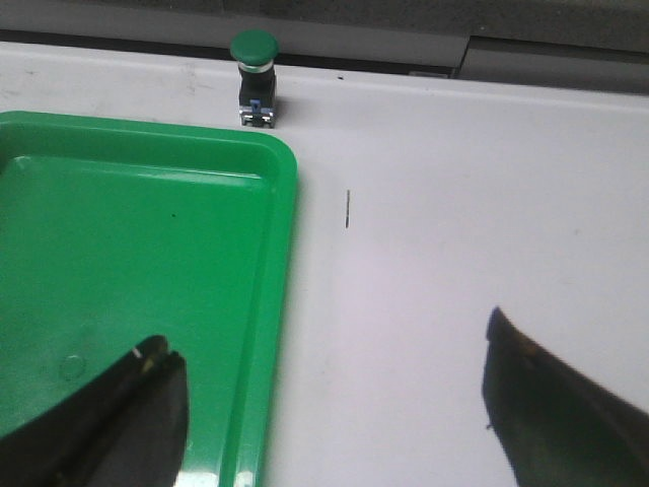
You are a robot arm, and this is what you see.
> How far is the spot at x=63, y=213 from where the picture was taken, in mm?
roughly 387 mm
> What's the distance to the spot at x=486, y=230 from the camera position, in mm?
roughly 404 mm
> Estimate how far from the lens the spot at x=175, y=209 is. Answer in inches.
roughly 15.5 in
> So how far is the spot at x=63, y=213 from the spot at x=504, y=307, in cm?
roughly 34.0 cm
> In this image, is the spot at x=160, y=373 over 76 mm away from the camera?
yes
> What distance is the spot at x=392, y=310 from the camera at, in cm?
roughly 36.2 cm
